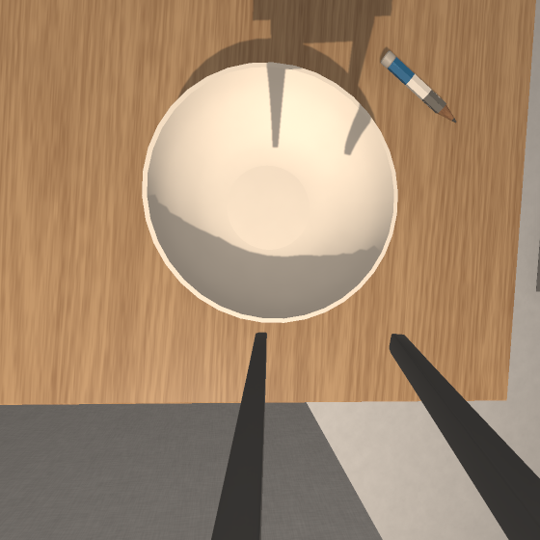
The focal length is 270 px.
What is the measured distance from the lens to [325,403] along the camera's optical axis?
1.228 m

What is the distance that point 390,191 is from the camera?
201mm

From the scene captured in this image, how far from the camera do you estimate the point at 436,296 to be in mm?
259

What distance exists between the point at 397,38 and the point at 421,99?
0.194ft

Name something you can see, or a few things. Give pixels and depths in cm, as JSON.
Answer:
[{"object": "bowl", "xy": [269, 192], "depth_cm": 23.0}, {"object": "pencil", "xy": [416, 85], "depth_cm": 24.3}]

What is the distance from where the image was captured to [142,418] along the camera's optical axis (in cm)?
79.7

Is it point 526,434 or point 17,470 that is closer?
point 17,470

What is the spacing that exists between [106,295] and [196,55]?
0.679 ft

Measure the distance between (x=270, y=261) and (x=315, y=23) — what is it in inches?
8.27

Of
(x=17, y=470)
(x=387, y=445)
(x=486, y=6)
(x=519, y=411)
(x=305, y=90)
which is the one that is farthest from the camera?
(x=519, y=411)

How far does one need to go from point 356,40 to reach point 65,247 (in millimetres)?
301

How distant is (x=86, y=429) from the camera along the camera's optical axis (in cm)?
72.7

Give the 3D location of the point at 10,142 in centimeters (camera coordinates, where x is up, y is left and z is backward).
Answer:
(9.6, 19.4, -20.6)

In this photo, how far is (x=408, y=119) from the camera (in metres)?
0.252

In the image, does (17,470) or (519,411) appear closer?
(17,470)

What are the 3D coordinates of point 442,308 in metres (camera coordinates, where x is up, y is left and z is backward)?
(-0.036, -0.163, -0.260)

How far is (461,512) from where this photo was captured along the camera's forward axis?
134.0 centimetres

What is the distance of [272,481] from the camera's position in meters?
0.591
